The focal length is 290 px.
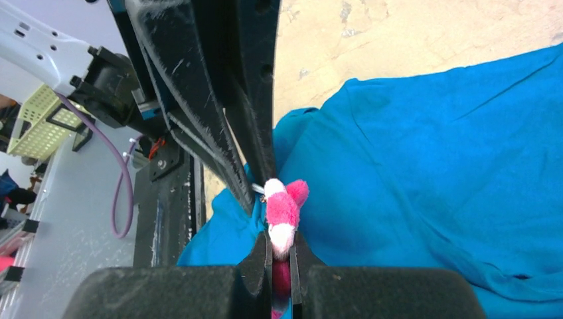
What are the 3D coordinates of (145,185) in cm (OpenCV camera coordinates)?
(-22.6, 3.5, 45.8)

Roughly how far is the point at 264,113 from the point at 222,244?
8.27 inches

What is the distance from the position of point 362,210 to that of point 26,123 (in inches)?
43.19

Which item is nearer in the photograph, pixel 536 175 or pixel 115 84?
pixel 536 175

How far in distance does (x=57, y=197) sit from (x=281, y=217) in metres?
0.768

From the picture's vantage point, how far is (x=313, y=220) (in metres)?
0.246

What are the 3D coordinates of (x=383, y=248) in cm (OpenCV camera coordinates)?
(7.3, 6.4, 21.6)

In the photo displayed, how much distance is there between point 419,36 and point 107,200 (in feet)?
1.777

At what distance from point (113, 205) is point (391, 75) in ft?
1.550

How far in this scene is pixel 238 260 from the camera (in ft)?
0.973

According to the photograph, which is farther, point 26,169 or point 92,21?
point 26,169

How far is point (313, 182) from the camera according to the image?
0.838ft

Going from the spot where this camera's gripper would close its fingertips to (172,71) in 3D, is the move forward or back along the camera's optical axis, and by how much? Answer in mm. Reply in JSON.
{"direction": "back", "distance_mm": 27}

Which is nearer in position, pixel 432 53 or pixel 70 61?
pixel 432 53

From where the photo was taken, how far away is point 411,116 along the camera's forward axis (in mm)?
249

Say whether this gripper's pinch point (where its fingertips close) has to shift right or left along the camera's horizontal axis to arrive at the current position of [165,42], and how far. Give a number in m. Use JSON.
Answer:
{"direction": "left", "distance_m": 0.045}

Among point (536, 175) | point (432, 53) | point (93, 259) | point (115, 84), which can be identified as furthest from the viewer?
point (93, 259)

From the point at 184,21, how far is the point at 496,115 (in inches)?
8.66

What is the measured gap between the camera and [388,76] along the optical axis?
284 mm

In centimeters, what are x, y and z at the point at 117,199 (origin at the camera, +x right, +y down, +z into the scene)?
(-29.2, 6.2, 49.3)

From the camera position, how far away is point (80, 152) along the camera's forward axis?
27.62 inches

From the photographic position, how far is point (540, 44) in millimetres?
215

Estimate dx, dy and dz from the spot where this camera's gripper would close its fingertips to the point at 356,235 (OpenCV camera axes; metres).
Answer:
(0.058, 0.022, 0.084)

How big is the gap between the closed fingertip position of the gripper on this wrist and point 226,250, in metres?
0.186

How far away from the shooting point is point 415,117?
246 mm

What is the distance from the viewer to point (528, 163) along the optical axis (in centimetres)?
18.9

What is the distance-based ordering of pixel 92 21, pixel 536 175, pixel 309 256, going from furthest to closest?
pixel 92 21
pixel 536 175
pixel 309 256
